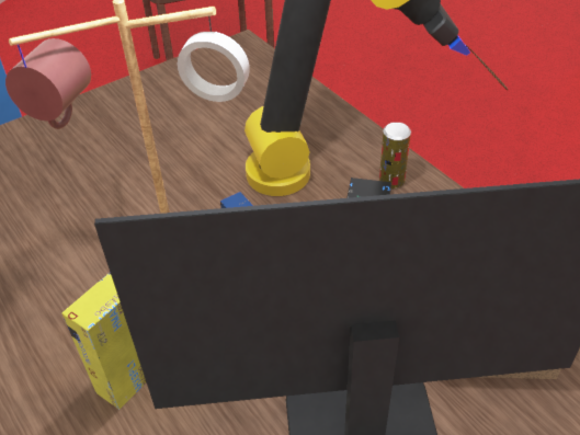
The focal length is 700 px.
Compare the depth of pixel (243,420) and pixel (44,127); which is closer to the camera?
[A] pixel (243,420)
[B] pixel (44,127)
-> [A] pixel (243,420)
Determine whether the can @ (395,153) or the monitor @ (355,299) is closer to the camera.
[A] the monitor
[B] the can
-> [A] the monitor
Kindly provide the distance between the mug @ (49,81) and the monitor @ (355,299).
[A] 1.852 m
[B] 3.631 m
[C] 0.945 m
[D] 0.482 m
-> [D] 0.482 m
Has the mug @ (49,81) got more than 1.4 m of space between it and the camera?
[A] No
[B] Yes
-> [A] No
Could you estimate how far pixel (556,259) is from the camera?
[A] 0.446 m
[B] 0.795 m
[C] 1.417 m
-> [B] 0.795 m
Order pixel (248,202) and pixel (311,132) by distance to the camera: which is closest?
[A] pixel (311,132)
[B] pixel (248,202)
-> [B] pixel (248,202)
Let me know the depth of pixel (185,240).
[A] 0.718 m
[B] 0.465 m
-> [A] 0.718 m
